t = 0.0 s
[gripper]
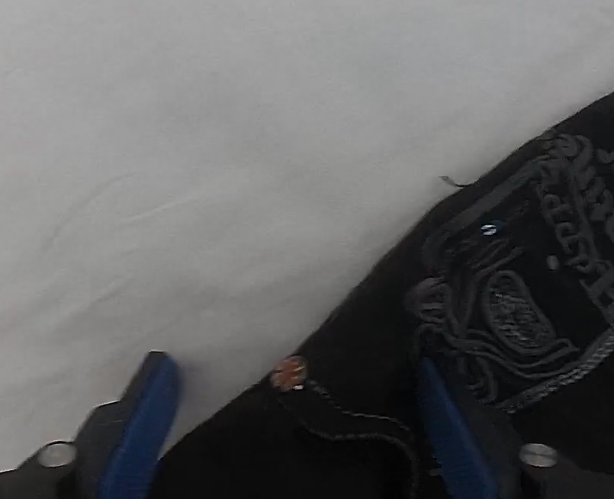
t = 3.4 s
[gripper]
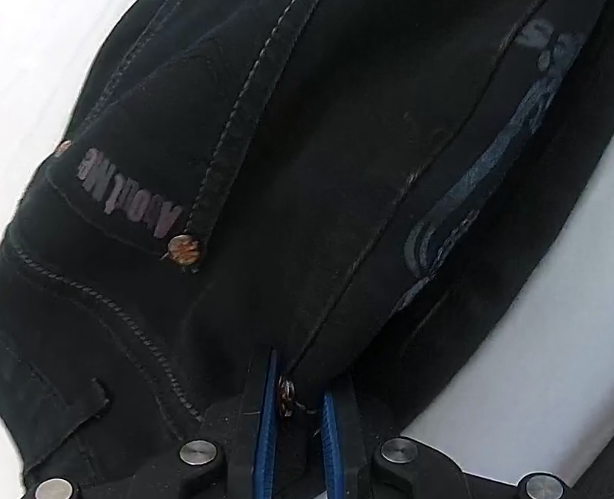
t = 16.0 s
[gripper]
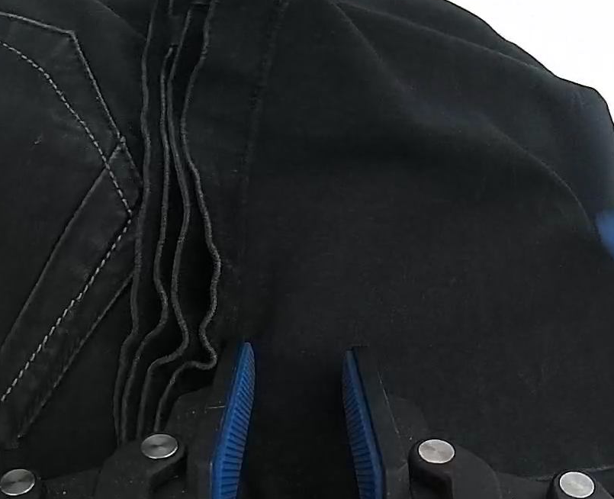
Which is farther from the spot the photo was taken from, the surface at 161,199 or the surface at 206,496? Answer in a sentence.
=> Comparing the surface at 161,199 with the surface at 206,496, the object at greater depth is the surface at 161,199.
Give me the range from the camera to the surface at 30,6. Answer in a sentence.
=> From the viewpoint of this photo, the surface at 30,6 is 149mm away.
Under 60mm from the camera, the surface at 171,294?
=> no
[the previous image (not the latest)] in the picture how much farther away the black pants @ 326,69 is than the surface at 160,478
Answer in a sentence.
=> From the viewpoint, the black pants @ 326,69 are farther than the surface at 160,478 by approximately 64mm.
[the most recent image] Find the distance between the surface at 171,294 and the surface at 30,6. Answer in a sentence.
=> The straight-line distance between the surface at 171,294 and the surface at 30,6 is 135mm.
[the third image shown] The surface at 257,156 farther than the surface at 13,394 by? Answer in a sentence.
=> The depth of the surface at 257,156 exceeds that of the surface at 13,394 by 43mm.
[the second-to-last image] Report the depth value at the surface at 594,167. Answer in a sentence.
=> The distance between the lens and the surface at 594,167 is 110mm.
